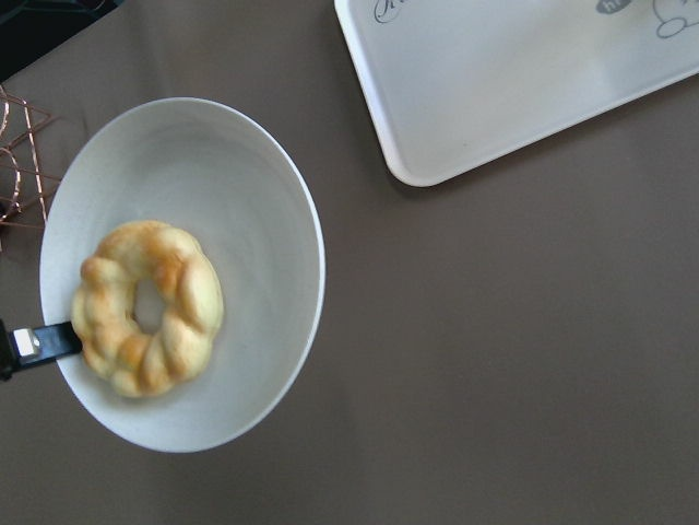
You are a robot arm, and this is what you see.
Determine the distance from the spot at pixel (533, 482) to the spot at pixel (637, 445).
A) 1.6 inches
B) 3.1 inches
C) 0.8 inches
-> B) 3.1 inches
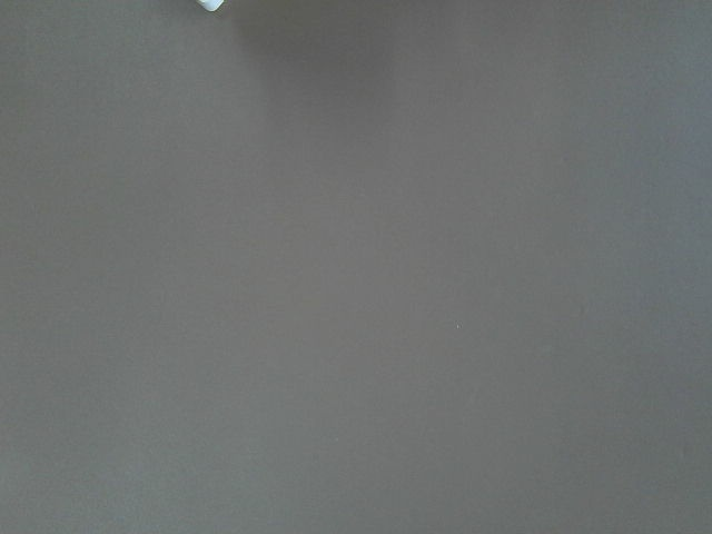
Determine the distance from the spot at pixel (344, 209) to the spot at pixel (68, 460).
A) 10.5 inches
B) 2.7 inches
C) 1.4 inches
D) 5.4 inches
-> A) 10.5 inches
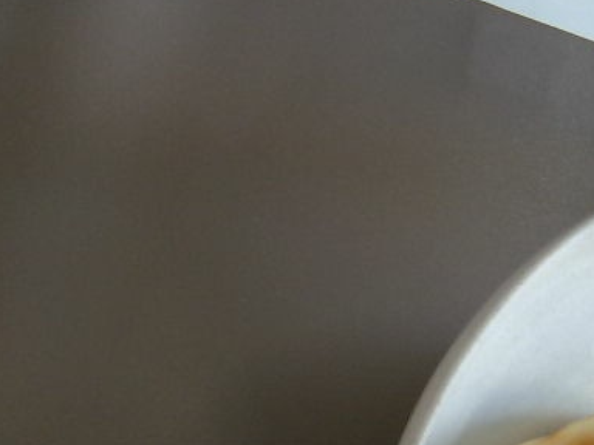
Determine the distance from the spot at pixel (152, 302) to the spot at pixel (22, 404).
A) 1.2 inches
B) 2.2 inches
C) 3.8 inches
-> B) 2.2 inches
